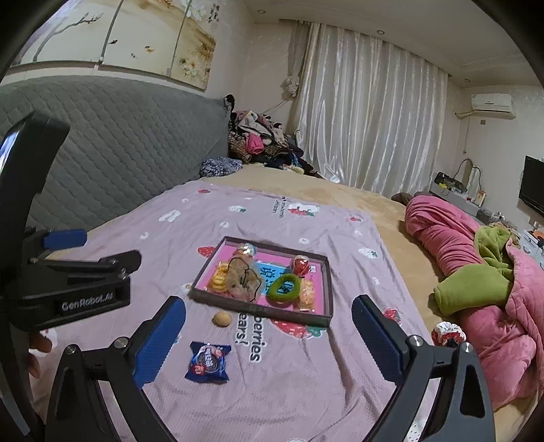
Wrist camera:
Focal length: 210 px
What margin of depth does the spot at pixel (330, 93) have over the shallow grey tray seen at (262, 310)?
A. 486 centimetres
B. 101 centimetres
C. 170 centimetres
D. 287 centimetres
C
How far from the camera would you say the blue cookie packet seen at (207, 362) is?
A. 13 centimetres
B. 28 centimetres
B
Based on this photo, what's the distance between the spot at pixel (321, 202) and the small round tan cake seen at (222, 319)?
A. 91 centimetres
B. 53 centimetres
A
